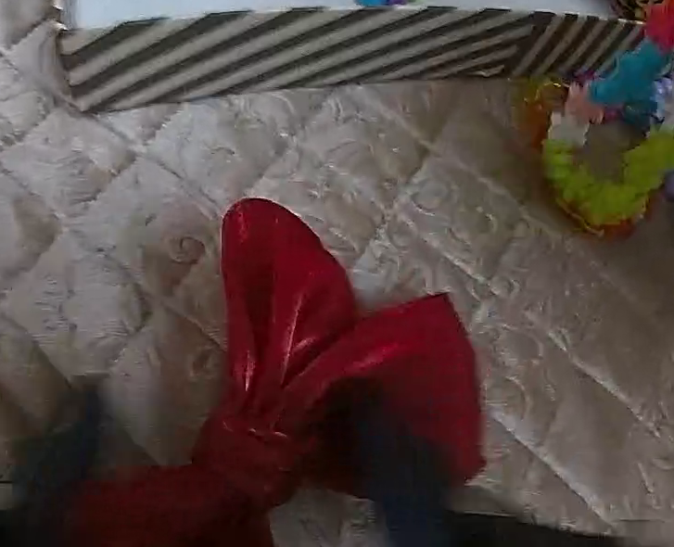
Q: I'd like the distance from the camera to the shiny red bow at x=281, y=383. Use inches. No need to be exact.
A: 4 inches
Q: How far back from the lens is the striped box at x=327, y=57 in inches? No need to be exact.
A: 6 inches
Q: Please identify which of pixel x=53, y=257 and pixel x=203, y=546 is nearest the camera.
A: pixel x=203, y=546
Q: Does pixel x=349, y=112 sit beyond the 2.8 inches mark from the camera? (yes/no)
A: yes
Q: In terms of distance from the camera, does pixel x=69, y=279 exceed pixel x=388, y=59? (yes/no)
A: no
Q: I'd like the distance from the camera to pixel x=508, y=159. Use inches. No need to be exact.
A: 7 inches
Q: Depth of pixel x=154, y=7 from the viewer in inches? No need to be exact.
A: 7 inches
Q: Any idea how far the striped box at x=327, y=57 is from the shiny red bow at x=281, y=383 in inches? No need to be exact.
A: 4 inches
